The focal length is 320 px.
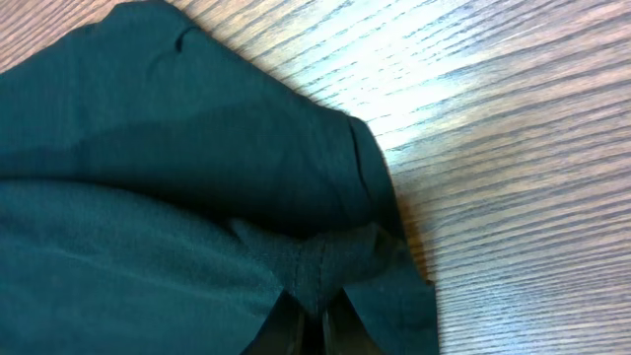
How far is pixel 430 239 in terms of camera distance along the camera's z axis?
17.5cm

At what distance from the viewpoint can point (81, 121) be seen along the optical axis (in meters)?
0.225

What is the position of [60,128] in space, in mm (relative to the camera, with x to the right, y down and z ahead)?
(-185, -35, 232)

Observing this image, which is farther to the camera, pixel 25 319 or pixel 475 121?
pixel 25 319

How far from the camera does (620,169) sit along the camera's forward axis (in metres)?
0.144

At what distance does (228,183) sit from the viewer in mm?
201

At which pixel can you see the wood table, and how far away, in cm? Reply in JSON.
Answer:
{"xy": [513, 118], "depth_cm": 15.3}

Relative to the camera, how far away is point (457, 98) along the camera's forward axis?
15.9cm

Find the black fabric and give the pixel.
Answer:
(315,266)

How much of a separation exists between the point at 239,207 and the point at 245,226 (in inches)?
0.53

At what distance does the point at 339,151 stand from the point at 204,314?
15.1 cm

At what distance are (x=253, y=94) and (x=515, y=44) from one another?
135 mm

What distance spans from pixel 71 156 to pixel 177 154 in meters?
0.094

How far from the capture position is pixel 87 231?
22.8cm

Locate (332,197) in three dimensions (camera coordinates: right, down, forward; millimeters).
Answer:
(11, 12, 184)

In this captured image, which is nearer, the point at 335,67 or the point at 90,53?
the point at 335,67

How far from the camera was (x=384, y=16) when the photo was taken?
163 millimetres

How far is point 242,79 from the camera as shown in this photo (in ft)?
0.614

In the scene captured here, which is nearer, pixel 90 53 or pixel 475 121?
pixel 475 121
